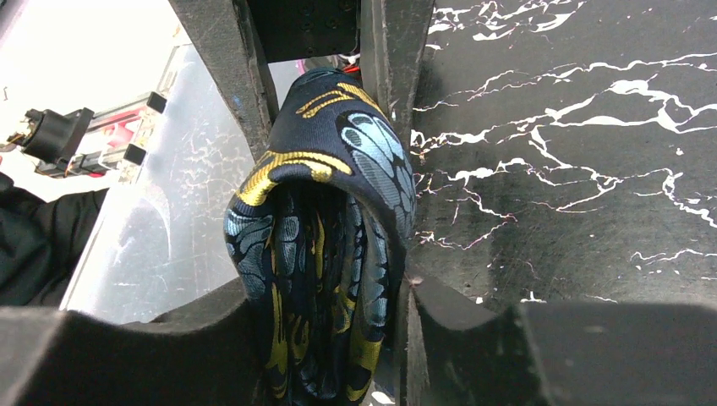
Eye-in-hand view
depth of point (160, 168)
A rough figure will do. 59 cm
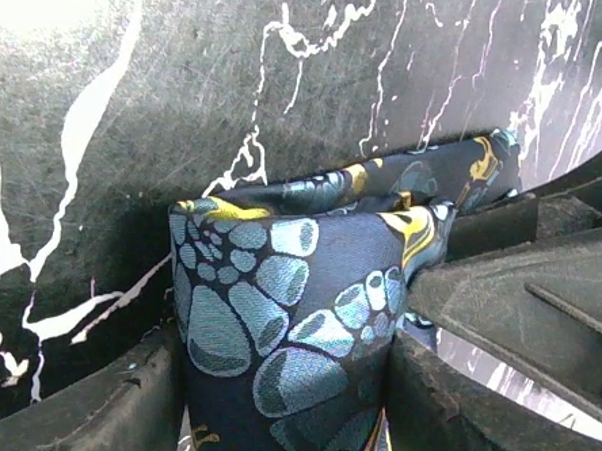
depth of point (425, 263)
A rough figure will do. 16 cm
